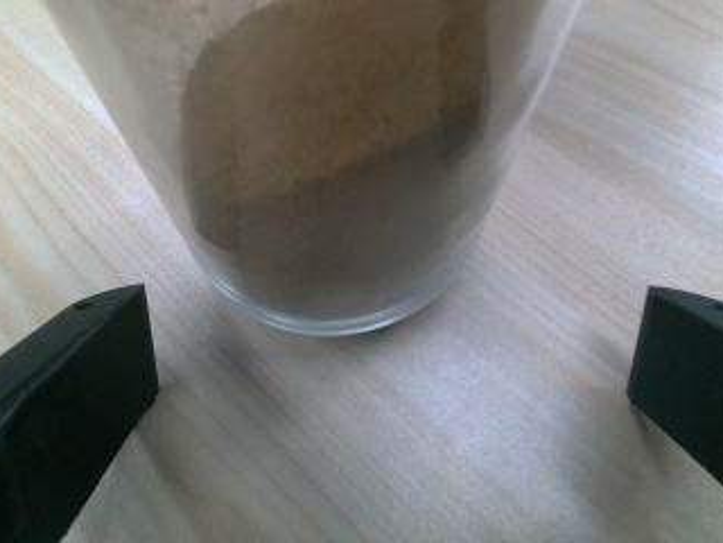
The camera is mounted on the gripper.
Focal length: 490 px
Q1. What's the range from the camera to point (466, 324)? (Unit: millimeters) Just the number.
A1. 145

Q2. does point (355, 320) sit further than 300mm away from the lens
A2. No

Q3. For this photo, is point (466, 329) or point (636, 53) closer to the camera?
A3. point (466, 329)

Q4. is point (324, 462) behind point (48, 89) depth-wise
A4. No

